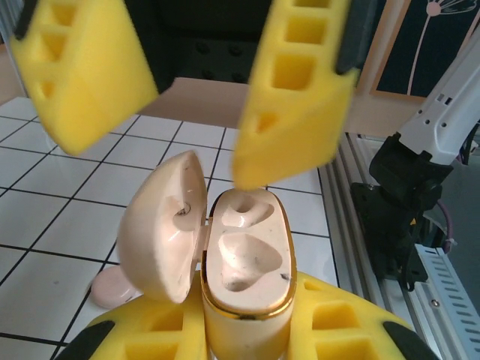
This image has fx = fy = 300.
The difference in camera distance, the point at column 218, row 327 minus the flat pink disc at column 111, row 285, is -10.5 in.
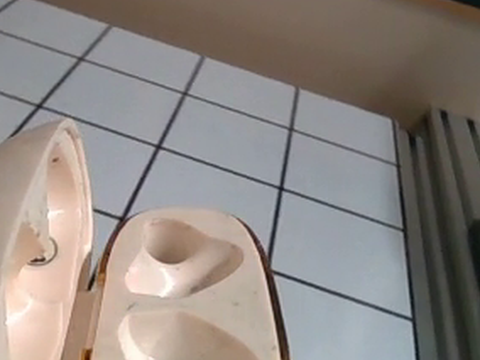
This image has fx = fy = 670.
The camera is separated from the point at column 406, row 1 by 27.3 in.
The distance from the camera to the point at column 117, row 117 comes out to 21.2 in.
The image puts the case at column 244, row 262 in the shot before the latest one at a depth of 2.9 in.
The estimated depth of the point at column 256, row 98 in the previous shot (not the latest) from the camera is 3.0 in.
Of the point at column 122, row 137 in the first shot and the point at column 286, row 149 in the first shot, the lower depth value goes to the point at column 286, row 149 in the first shot.
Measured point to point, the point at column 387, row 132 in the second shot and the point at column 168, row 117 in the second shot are 8.9 in apart.
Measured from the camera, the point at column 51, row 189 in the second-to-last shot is 18.3 in away.
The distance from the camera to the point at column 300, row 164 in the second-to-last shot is 3.4 in.
